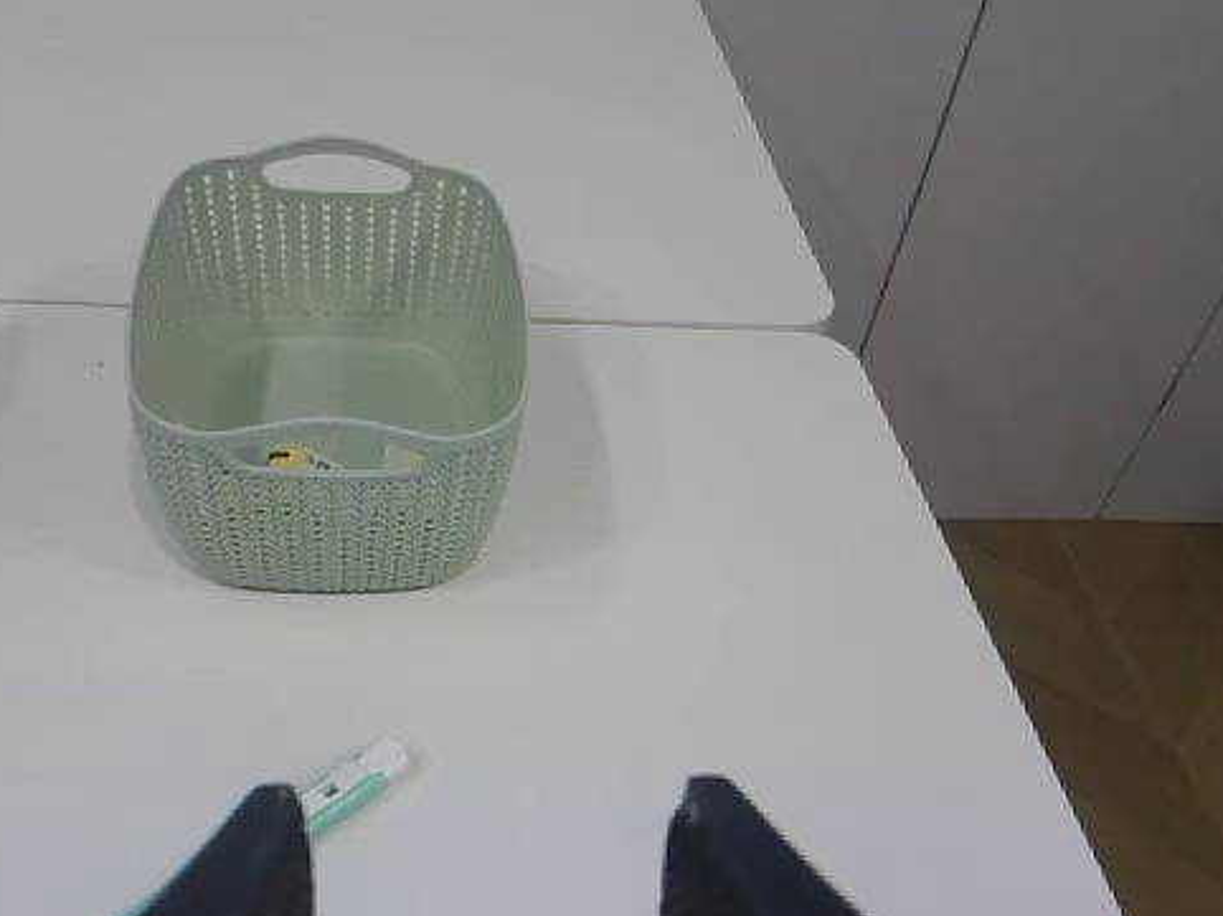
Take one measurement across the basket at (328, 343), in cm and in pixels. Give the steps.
Physical size ~ 15.7 cm
Edge pixels: (130, 365), (523, 365)
Size in the image = 523 - 130 = 393 px
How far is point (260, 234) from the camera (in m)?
0.595
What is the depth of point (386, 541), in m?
0.477
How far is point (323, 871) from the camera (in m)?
0.416
